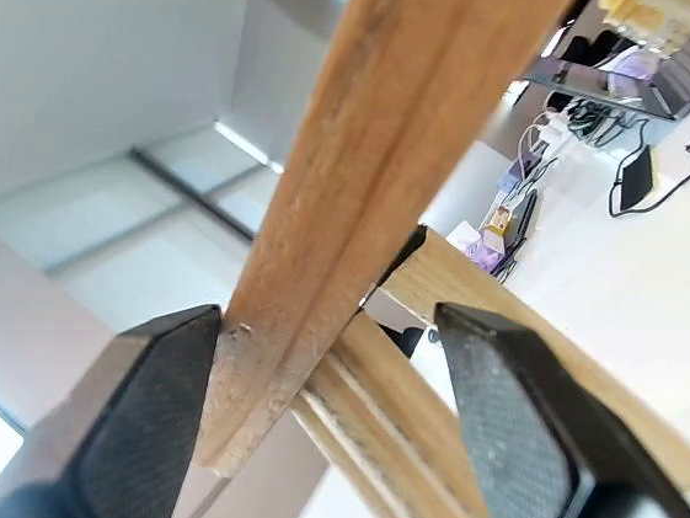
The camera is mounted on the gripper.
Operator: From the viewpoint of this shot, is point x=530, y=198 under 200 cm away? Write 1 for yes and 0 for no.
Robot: 1
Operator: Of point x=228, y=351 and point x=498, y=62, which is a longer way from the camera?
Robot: Point x=228, y=351
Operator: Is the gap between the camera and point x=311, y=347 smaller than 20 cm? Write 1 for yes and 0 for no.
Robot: 1
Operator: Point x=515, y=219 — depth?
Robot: 85.8 cm
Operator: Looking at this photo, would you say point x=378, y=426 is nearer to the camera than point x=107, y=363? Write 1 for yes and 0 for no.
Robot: 0
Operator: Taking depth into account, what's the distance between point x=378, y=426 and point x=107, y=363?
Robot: 7.8 cm
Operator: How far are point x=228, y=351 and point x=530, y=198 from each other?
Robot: 90.7 cm
